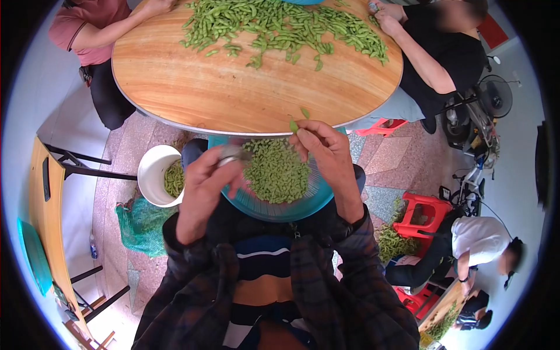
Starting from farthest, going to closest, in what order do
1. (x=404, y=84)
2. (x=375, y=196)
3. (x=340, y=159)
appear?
(x=375, y=196), (x=404, y=84), (x=340, y=159)

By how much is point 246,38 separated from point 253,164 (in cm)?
40.5

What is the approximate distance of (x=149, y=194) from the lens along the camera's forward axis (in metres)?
0.717

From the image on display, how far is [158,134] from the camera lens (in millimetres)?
1023

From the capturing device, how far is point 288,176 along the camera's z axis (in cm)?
59.2

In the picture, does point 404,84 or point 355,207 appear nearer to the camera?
point 355,207

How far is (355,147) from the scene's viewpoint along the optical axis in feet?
3.974

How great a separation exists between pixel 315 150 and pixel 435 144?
79.92 inches

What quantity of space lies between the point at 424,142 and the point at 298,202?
1.650 metres

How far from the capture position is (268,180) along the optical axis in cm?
59.3

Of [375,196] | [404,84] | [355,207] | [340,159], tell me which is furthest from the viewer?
[375,196]

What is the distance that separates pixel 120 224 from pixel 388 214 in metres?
1.948

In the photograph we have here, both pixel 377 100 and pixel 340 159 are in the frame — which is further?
pixel 377 100

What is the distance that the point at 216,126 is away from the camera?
1.123ft

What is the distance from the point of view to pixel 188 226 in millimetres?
242

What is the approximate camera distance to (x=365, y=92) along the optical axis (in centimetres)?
41.0

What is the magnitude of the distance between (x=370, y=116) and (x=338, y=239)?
2.134ft

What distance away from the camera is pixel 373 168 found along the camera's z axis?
4.028 feet

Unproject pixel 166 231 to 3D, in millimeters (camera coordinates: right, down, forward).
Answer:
(-194, 112, 254)

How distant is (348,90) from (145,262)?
1.572 meters

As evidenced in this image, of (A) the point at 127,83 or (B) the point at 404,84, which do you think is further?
(B) the point at 404,84

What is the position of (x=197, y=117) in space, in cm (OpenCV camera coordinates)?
(-16.6, -10.3, 33.6)

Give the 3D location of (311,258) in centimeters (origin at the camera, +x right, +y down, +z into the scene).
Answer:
(6.6, 17.7, 31.1)
